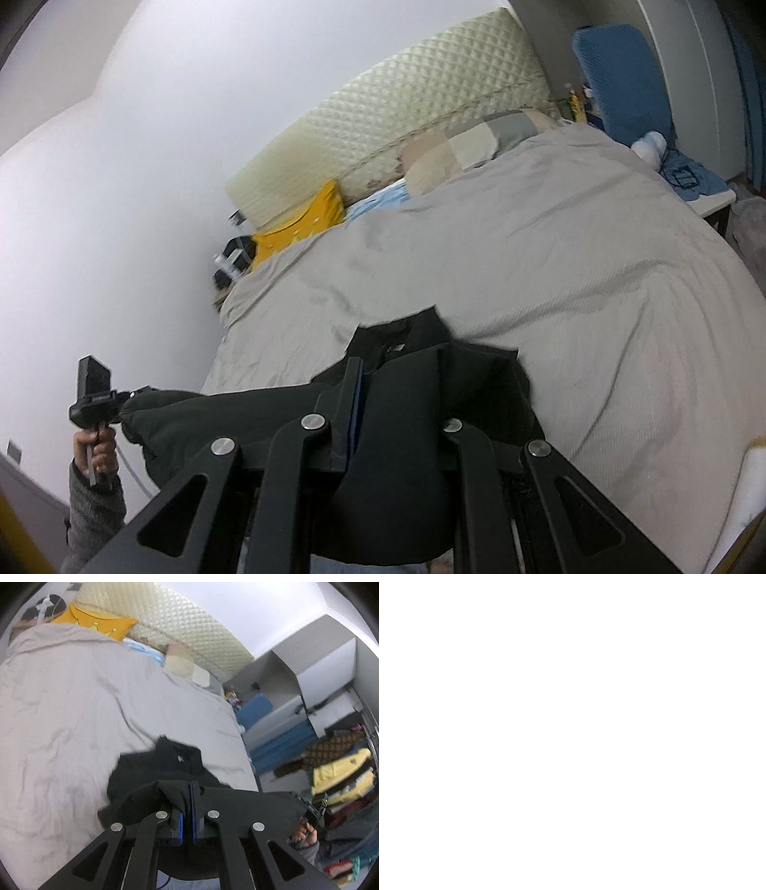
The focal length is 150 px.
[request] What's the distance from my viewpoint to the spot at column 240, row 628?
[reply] 0.96 metres
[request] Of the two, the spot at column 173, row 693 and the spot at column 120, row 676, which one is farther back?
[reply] The spot at column 173, row 693
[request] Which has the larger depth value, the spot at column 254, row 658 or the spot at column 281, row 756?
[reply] The spot at column 281, row 756
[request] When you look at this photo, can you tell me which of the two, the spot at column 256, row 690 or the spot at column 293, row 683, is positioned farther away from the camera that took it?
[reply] The spot at column 256, row 690
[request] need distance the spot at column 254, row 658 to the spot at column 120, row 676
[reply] 1.36 metres
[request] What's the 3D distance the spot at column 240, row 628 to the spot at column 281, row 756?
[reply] 1.86 metres
